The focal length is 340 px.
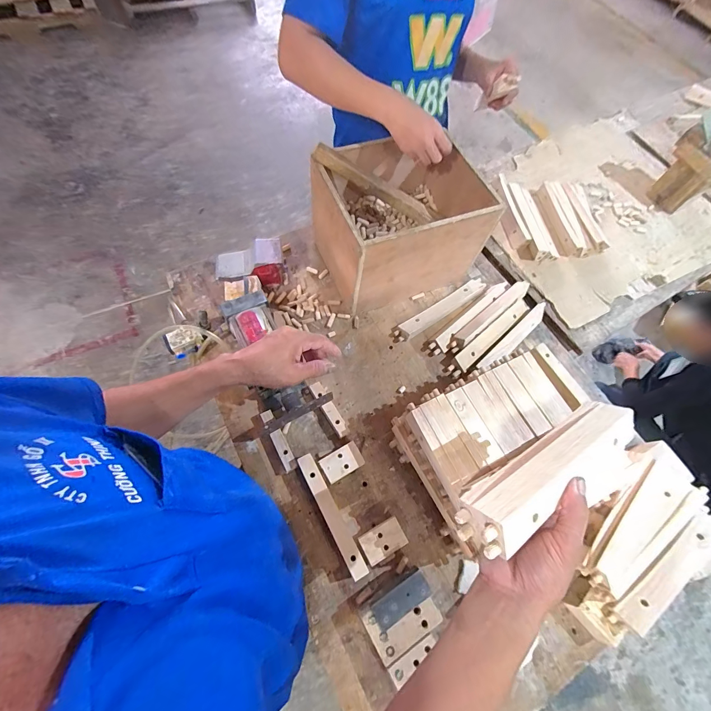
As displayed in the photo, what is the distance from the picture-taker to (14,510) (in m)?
0.20

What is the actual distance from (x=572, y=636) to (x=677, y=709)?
1196mm

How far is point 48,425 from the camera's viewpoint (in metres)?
0.27

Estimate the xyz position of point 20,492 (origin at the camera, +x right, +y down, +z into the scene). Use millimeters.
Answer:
(-204, 84, 208)

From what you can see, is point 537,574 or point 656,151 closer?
point 537,574

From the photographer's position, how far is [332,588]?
587 mm

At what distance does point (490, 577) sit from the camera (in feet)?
1.09

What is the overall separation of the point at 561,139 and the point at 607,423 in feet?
3.88

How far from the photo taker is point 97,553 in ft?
0.68

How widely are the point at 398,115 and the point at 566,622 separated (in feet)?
3.24

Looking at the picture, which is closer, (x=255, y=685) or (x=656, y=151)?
(x=255, y=685)

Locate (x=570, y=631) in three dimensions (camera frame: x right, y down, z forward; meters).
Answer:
(0.374, 0.479, 0.591)

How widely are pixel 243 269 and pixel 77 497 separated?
61.3cm

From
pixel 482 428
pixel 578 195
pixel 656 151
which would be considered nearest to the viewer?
pixel 482 428

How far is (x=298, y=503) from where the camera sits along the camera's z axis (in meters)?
0.64

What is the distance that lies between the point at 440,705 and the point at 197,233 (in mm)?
2054

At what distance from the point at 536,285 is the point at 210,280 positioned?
827mm

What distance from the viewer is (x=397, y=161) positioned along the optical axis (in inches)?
30.66

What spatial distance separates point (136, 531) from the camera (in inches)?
9.37

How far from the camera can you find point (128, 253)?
71.69 inches

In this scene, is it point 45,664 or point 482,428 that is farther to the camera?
point 482,428

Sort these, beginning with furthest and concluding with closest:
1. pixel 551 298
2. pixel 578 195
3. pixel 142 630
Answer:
pixel 578 195, pixel 551 298, pixel 142 630

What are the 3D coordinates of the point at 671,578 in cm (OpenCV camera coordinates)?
(51.2, 36.1, 55.2)
